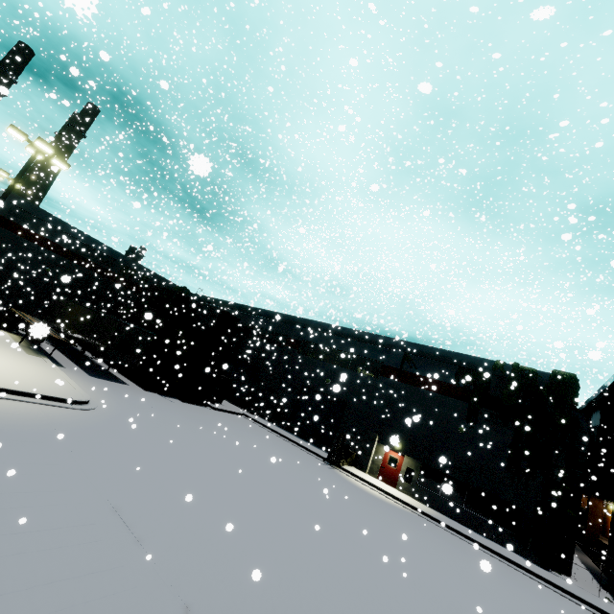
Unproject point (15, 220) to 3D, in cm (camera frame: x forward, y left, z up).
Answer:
(3012, 2857, 852)

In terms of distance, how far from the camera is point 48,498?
690 cm

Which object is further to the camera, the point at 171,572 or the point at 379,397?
the point at 379,397

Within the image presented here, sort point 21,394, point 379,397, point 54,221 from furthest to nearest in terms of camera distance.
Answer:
point 54,221, point 379,397, point 21,394

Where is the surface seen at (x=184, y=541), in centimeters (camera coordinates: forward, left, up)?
(732, 292, -559)

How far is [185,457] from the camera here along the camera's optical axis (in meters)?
12.7

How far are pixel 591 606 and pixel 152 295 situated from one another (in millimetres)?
35243

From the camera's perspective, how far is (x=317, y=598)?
7.21m

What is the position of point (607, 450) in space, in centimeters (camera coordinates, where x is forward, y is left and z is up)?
(2444, -2394, -1142)

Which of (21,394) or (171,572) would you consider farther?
(21,394)

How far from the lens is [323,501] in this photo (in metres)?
14.2

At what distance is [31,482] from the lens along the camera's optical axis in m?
7.22

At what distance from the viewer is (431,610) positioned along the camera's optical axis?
864 centimetres

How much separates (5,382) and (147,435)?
18.8ft

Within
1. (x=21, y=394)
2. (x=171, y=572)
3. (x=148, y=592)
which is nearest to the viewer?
(x=148, y=592)

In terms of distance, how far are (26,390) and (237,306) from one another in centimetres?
2737

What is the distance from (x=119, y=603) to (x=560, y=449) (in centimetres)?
2299

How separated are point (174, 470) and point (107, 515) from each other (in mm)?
3987

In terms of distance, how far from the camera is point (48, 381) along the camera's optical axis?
14484mm

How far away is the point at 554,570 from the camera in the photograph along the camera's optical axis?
54.4ft

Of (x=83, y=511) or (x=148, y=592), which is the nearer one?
(x=148, y=592)

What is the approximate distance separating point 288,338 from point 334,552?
23807mm

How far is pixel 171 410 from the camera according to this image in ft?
65.0
